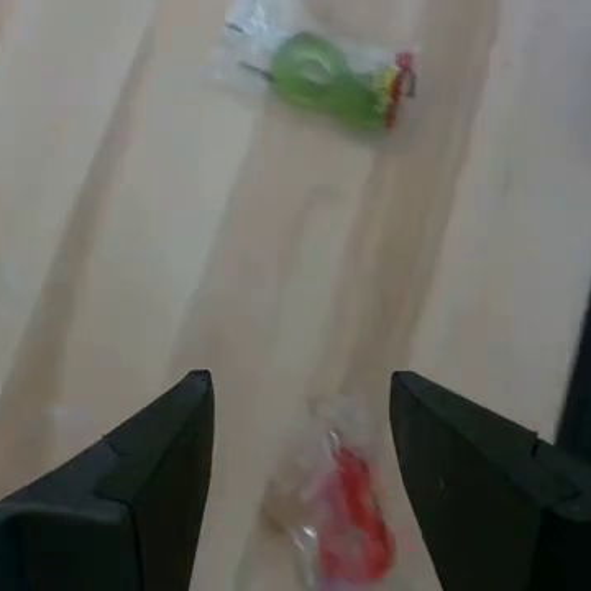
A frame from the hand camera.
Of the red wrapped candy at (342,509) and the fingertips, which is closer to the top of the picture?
the fingertips

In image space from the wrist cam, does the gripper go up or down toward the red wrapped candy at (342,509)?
down

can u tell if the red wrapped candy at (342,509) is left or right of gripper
right

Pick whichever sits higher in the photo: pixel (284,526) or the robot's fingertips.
the robot's fingertips

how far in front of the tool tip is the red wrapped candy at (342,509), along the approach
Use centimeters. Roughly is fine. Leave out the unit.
5

